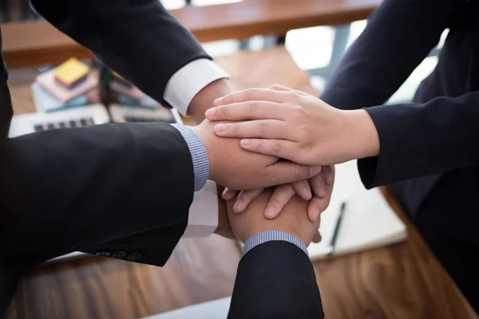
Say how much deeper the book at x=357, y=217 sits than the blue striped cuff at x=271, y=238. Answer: 164 mm more distance.
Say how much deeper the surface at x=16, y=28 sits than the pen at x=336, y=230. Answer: 264 mm more distance.
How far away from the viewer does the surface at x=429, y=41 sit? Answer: 1201 mm or so.
